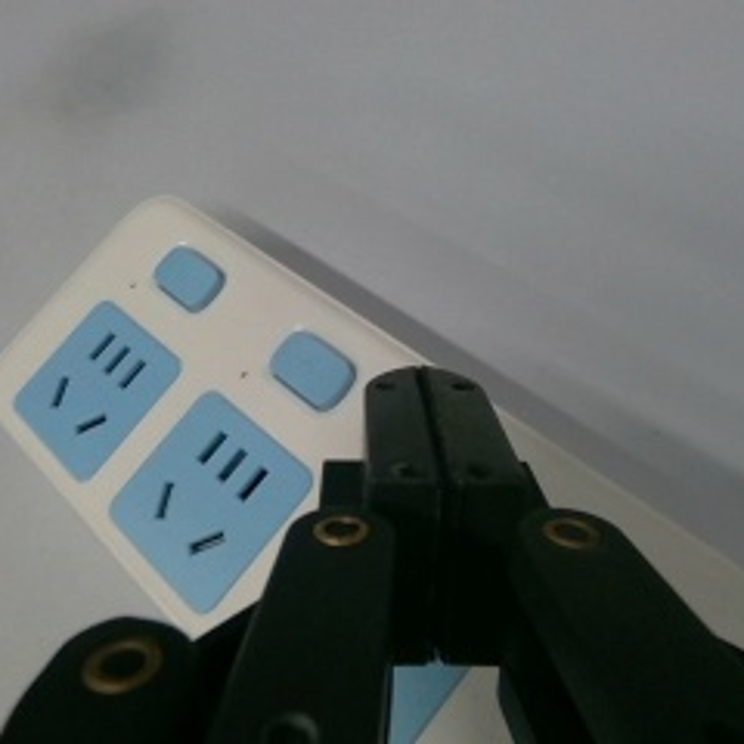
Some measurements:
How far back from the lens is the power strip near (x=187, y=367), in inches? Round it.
6 in, roughly.
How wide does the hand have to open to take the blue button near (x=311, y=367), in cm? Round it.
Looks like 1 cm.
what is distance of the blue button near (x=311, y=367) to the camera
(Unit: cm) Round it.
It's 14 cm away.
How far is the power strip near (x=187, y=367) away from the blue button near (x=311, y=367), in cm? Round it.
~3 cm
